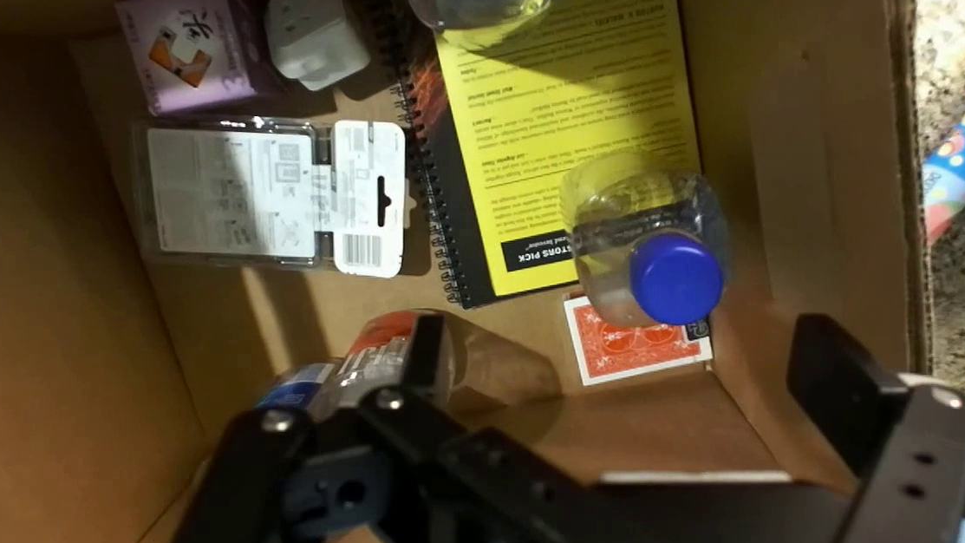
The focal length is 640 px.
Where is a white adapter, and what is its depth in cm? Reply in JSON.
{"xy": [315, 30], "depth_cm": 35.0}
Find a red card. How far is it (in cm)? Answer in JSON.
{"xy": [614, 347], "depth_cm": 44.0}
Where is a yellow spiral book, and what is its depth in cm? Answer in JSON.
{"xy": [579, 113], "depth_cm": 37.5}
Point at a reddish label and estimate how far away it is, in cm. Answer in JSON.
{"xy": [380, 356], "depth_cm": 36.2}
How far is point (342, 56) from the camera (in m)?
0.362
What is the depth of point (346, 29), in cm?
35.2
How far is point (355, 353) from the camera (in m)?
0.373
